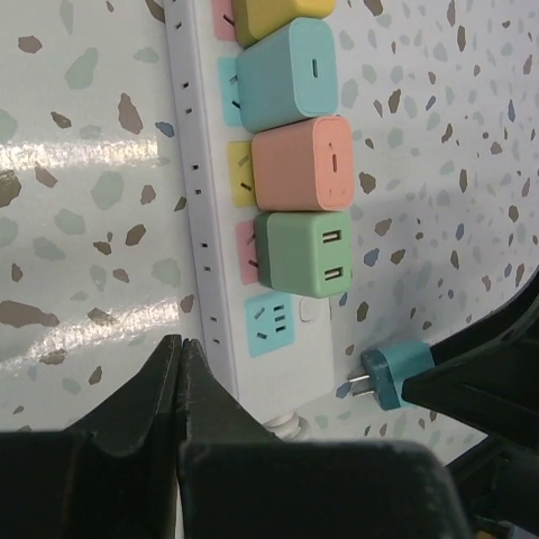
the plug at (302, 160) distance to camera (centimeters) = 20.0
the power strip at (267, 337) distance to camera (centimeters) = 25.0
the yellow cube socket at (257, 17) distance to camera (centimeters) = 20.5
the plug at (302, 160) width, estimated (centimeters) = 4.8
